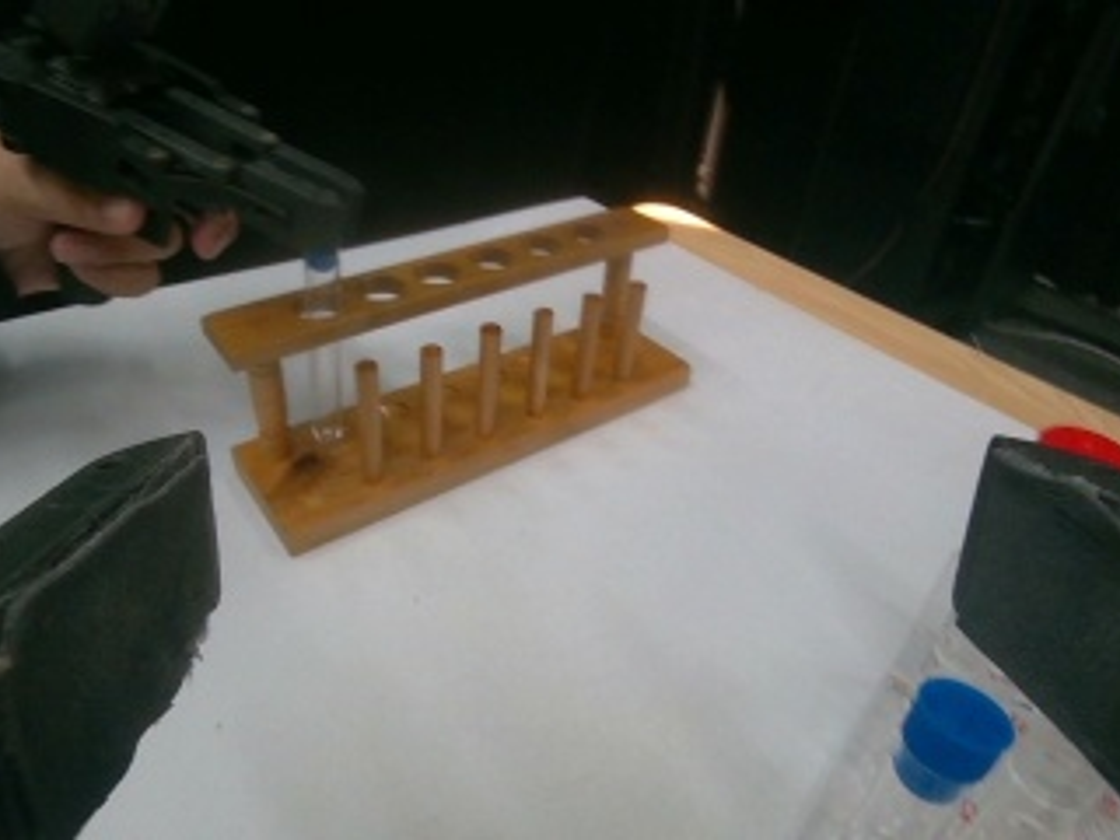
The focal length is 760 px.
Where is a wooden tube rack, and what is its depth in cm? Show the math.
Position in the image: (484, 411)
Endpoints: (260, 432), (640, 333)
Size in pixels = sqrt((640 - 260)^2 + (432 - 333)^2) = 393 px
Physical size: about 19.4 cm
Depth = focal length * physical size / size in pixels = 760 * 19.4 / 393 = 37.5 cm
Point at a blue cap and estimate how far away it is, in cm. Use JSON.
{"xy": [957, 726], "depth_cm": 13.8}
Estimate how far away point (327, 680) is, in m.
0.272
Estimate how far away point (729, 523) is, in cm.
34.7
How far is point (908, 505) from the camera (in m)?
0.360
